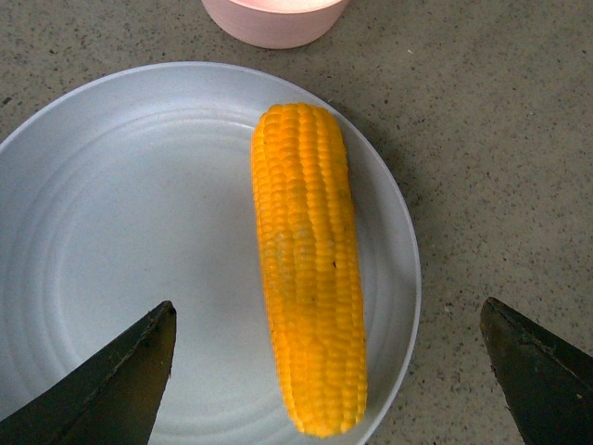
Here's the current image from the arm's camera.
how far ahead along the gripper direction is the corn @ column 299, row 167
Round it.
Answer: 9 cm.
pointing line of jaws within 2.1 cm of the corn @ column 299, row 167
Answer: Yes.
